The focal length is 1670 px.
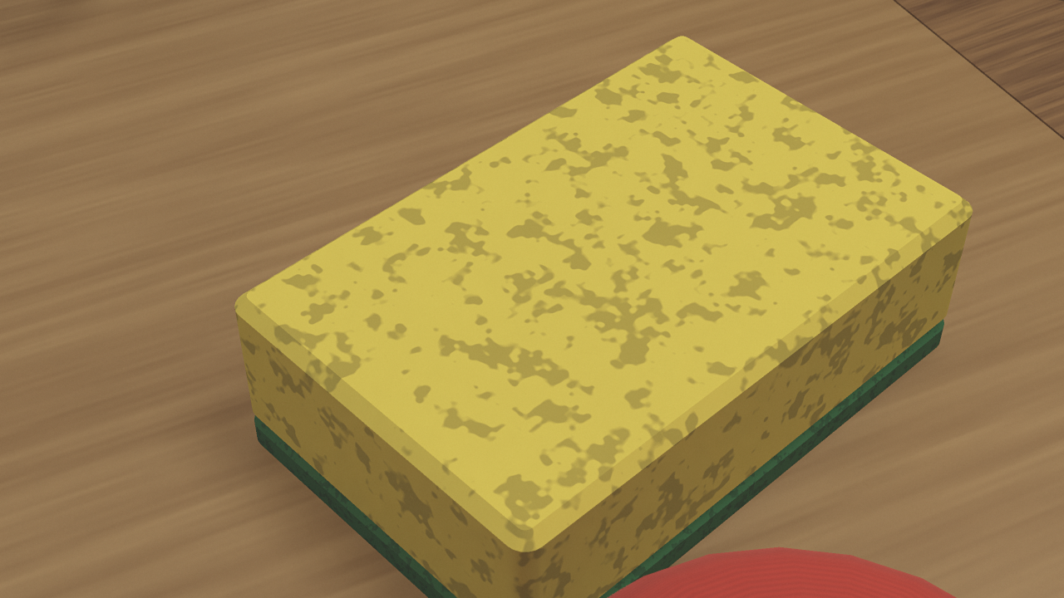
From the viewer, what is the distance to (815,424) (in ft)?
0.873

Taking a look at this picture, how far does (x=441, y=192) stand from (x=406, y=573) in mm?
60

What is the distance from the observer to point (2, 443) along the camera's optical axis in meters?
0.271

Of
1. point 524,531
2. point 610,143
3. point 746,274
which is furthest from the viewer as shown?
point 610,143

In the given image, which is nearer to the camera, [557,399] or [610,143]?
[557,399]

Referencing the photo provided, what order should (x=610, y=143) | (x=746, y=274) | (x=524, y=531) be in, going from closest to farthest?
(x=524, y=531) < (x=746, y=274) < (x=610, y=143)

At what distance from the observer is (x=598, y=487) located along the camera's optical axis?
22.3 centimetres

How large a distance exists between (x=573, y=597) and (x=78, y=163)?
14.5 centimetres

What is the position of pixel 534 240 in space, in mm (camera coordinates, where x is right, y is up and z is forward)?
(0, 9, 257)

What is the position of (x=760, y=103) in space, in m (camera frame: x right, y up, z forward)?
(0.039, 0.033, 0.282)

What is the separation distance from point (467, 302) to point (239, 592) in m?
0.055

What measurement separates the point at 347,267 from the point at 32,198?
0.298 ft

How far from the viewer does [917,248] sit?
0.846 feet

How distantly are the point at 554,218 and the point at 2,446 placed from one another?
0.097 m

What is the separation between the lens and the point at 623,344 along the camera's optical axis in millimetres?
241

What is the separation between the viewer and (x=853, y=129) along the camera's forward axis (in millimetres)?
329

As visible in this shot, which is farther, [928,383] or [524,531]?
[928,383]

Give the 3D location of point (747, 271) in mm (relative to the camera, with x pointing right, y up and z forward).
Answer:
(33, 4, 252)

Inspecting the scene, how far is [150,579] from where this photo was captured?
0.251m

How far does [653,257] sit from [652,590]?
0.086 m

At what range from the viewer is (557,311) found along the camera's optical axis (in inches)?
9.70

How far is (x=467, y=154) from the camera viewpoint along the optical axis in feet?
1.060
